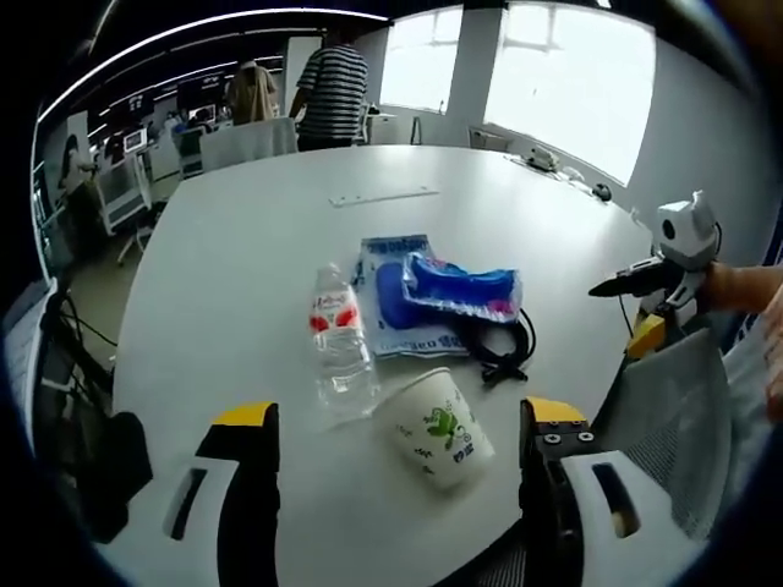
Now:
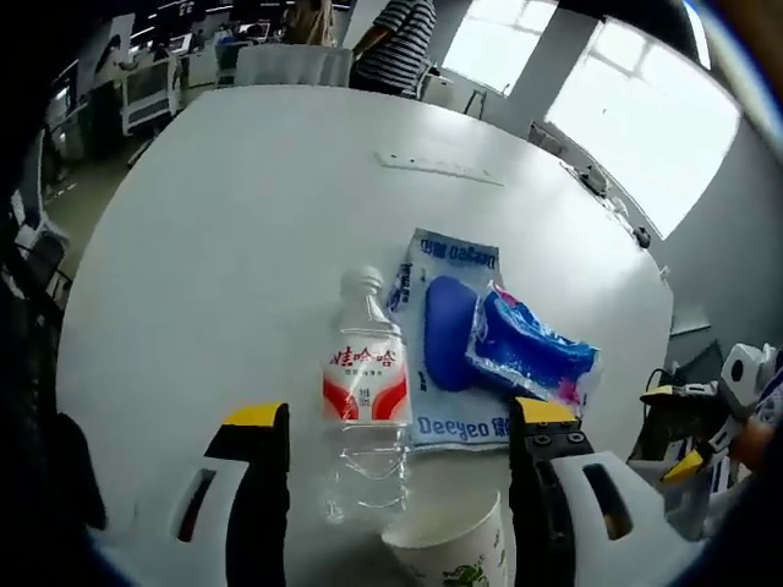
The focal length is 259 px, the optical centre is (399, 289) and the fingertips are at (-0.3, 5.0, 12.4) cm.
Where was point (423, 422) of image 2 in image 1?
[383, 345]
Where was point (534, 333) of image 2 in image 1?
[456, 274]
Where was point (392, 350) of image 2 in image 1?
[345, 294]
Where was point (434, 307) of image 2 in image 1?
[383, 282]
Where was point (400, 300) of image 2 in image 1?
[359, 283]
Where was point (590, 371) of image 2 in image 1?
[514, 287]
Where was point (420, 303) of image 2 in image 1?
[373, 283]
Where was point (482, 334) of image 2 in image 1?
[413, 284]
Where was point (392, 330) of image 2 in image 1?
[345, 286]
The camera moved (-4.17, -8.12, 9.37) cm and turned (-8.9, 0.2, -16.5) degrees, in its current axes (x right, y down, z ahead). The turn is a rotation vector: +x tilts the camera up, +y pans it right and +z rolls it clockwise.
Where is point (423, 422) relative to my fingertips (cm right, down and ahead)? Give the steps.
Match in image 1: (383, 345)
Lens distortion: too large to triangulate
Estimated depth ≈ 16.0 cm
Right of the camera ≈ 1.7 cm
Down from the camera ≈ 9.1 cm
From the fingertips = (right, down, depth) − fingertips = (1.7, 9.1, 16.0) − (-0.3, 5.0, 12.4) = (2.0, 4.1, 3.6) cm
Between the fingers? no
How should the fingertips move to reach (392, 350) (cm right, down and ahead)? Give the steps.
Match in image 1: (345, 294)
Lens distortion: small
Without the rotation = (345, 294) rotated by (8.9, -0.2, 16.5) degrees = (350, 238)
Parallax in y = 238 − 350 = -112 px
Pixels from centre = 238 − 289 = -51 px
Depth = (focal length × move down − pixels from centre × move ahead) ÷ parallax = (259 × (-8.12) − (-51) × 9.37) ÷ (-112) = (-2103.08 − (-477.87)) ÷ (-112) = -1625.21 ÷ (-112) = 14.5 cm
Right of the camera = (x − centre x) × depth ÷ focal length = (392 − 399) × 14.5 ÷ 259 = -0.4 cm
Down from the camera = (y − centre y) × depth ÷ focal length = (350 − 289) × 14.5 ÷ 259 = 3.4 cm
From the fingertips = (right, down, depth) − fingertips = (-0.4, 3.4, 14.5) − (-0.3, 5.0, 12.4) = (-0.1, -1.6, 2.1) cm
Between the fingers? no
